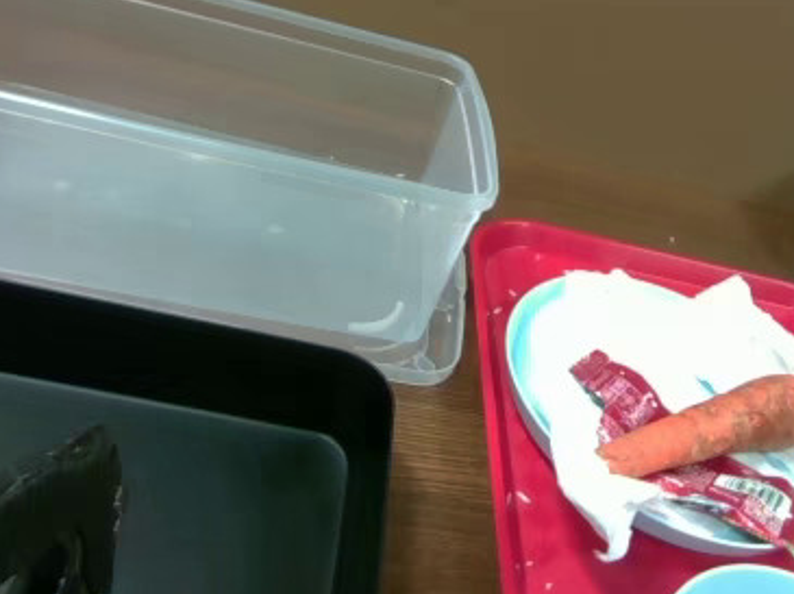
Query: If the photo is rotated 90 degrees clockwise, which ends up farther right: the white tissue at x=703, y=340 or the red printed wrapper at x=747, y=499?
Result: the white tissue
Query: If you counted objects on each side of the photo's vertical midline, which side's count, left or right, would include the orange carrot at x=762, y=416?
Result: right
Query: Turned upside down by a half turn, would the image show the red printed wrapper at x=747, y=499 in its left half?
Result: yes
